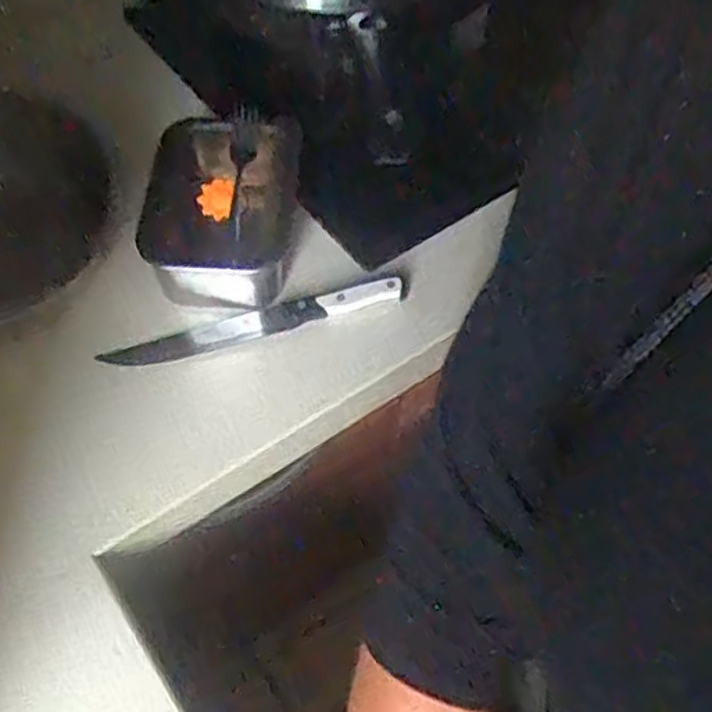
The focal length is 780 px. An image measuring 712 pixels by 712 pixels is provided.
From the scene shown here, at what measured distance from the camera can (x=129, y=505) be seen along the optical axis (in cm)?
54.8

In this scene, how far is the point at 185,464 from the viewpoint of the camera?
56.7 cm

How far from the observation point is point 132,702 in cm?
47.8

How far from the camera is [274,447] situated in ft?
1.914

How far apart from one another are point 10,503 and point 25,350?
0.380ft

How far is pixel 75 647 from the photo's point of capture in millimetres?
496

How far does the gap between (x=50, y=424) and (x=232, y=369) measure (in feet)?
0.477

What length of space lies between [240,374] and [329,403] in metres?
0.074

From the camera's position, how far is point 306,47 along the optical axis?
0.609 m

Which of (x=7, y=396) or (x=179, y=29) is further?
(x=179, y=29)

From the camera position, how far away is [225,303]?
0.631m

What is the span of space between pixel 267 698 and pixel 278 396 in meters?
0.225

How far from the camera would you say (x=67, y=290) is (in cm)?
57.0

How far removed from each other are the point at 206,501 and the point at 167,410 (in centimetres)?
8.0

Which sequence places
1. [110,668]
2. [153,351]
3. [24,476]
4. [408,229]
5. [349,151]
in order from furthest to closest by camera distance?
1. [408,229]
2. [349,151]
3. [153,351]
4. [24,476]
5. [110,668]

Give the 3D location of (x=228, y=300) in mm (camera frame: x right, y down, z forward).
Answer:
(-104, -45, 631)

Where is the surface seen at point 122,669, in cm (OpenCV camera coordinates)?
(-15.3, 20.6, 48.8)

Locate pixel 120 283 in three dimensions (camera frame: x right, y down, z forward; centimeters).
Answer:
(-18.1, -5.5, 58.8)

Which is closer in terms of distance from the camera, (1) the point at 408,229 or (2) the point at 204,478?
(2) the point at 204,478

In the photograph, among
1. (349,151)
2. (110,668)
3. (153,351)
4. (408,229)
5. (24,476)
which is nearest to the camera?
(110,668)

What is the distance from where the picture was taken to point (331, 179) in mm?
680

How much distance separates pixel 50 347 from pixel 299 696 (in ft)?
1.037

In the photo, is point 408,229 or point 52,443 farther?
point 408,229
